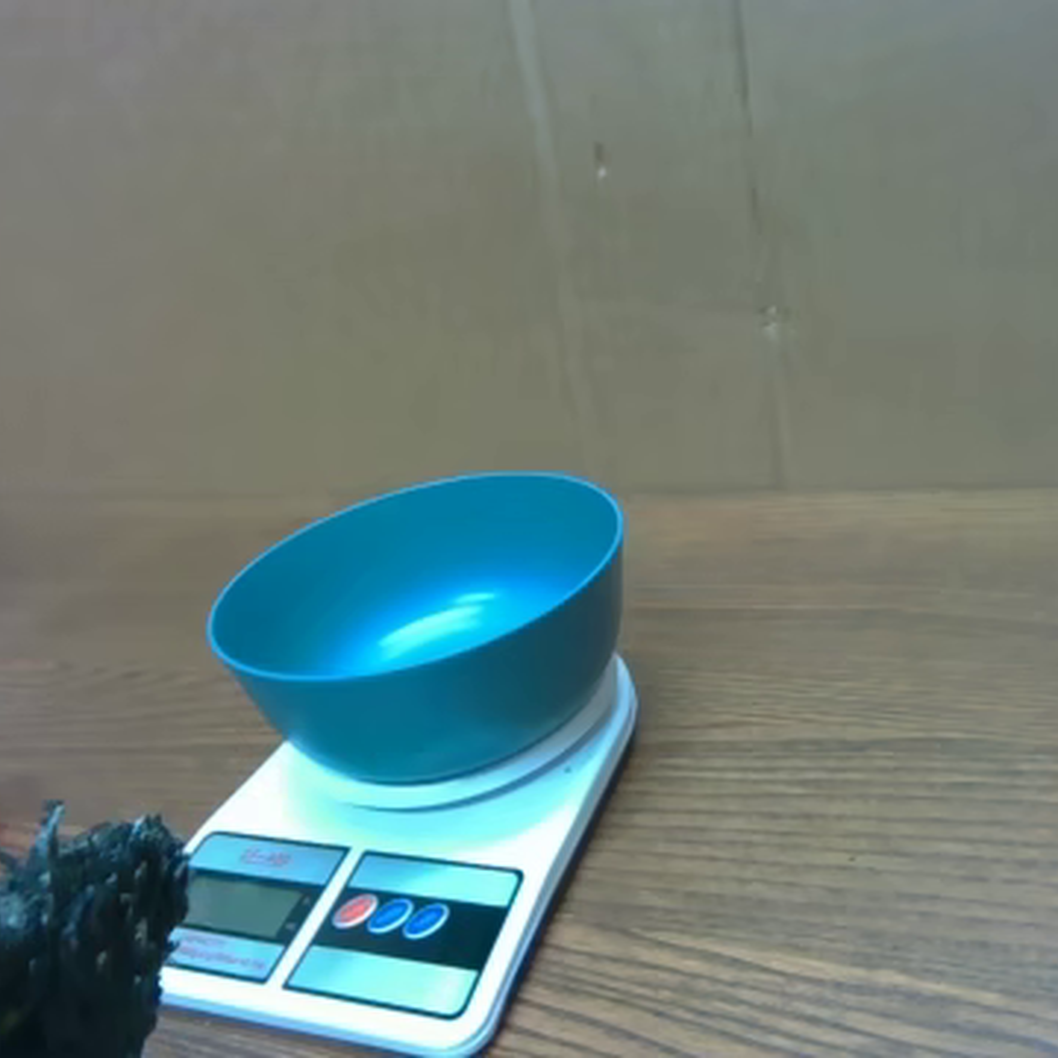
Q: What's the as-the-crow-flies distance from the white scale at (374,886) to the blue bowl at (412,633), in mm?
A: Estimated: 141 mm.
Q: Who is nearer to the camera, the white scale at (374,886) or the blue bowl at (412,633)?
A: The closer one is the white scale.
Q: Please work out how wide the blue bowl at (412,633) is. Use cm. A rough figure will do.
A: Looks like 14 cm.
